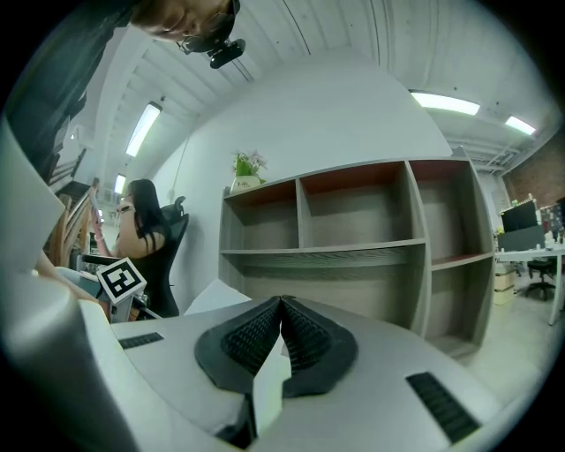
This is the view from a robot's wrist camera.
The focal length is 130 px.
As far as I can tell, point (204,141) is 40 in from the camera.
The distance of point (340,270) from point (215,253) is about 23 in.
In terms of distance to the camera, between point (297,194) and point (215,253) the larger belongs to point (215,253).
The extra depth of point (207,171) over point (300,221) is 20 in.
